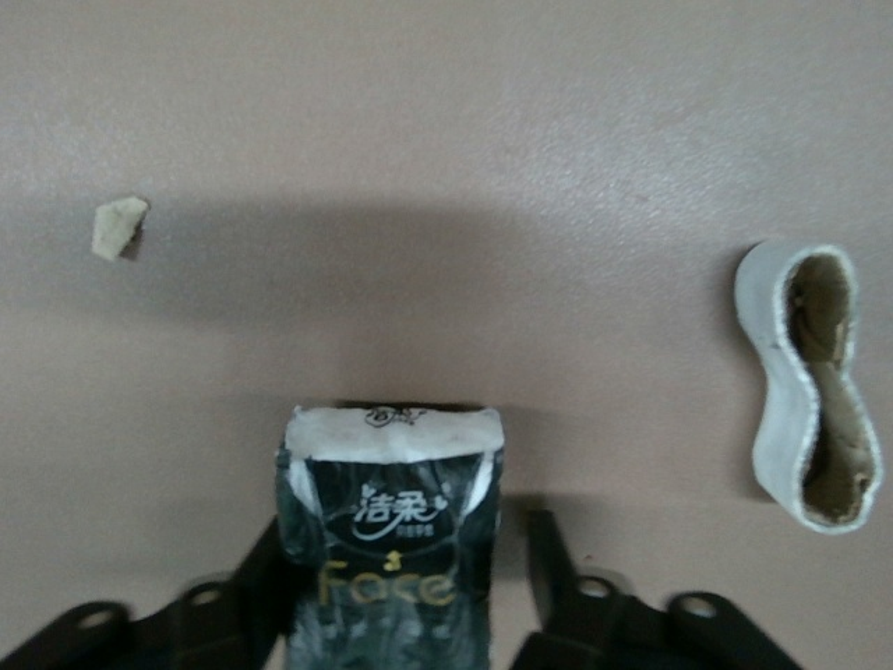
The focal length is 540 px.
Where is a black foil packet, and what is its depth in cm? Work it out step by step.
Pixel: (389, 524)
Opposite edges: (279, 536), (496, 536)
Span in pixels = 496 - 279 = 217 px
True span ≈ 4.6 cm
Distance = focal length · true span / span in pixels = 540 · 4.6 / 217 = 11.4 cm
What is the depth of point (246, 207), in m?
0.137
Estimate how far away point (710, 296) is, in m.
0.138
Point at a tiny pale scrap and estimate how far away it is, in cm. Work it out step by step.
Pixel: (116, 225)
Opposite edges: (95, 215), (133, 234)
Span in pixels = √((133 - 95)² + (234 - 215)²) = 42 px
True span ≈ 1.1 cm
Distance = focal length · true span / span in pixels = 540 · 1.1 / 42 = 14.1 cm
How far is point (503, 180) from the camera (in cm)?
13.4
